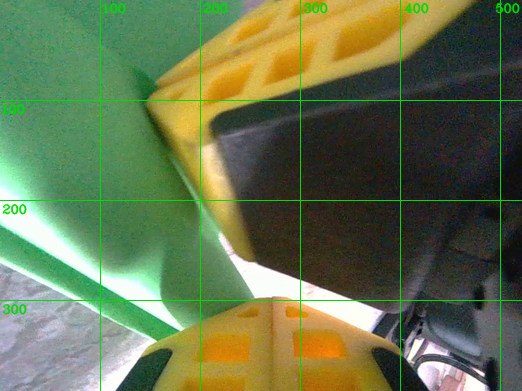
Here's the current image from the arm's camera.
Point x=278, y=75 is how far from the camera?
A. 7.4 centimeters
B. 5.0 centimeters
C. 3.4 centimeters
B. 5.0 centimeters
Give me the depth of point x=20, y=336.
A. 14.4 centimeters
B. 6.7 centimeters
B. 6.7 centimeters
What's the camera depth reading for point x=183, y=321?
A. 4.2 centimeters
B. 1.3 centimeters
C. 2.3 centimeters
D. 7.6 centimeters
D. 7.6 centimeters
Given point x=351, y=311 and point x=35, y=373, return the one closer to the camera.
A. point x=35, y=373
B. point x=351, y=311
A. point x=35, y=373
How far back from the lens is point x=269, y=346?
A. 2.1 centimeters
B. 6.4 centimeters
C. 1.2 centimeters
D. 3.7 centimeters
B. 6.4 centimeters
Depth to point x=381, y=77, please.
3.3 centimeters.
